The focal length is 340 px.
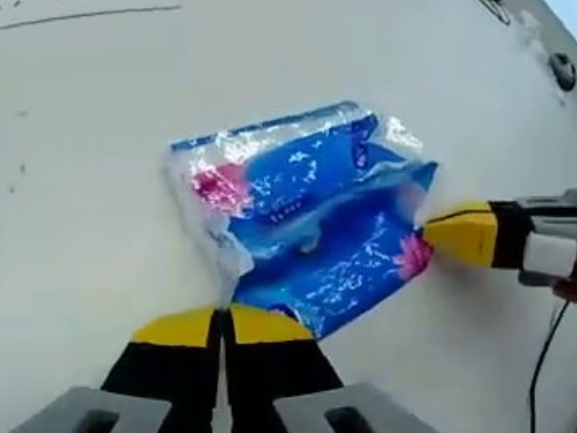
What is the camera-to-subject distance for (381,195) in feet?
0.596

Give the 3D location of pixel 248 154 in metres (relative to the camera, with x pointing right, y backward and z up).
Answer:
(-0.019, -0.166, 0.030)

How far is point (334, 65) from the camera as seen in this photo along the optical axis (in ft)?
0.790

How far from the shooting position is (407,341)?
177 mm

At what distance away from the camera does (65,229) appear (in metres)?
0.119

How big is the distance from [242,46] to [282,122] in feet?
0.225

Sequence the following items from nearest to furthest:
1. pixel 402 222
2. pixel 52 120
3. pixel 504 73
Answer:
pixel 52 120, pixel 402 222, pixel 504 73

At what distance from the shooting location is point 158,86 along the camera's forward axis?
16.4 centimetres

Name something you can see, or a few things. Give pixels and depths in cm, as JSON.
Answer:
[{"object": "blue tissue pack", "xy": [310, 216], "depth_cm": 16.4}]

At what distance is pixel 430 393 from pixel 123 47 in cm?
27.1

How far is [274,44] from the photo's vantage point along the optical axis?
0.721 feet

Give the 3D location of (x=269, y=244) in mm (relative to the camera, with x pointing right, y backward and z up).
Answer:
(-8, -152, -12)

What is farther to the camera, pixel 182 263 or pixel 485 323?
pixel 485 323

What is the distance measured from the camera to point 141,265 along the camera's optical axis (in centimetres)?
13.0

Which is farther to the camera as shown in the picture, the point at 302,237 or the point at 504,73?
the point at 504,73

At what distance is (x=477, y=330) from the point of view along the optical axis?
207 mm

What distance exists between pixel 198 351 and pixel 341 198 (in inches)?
4.43

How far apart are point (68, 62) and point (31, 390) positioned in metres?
0.164
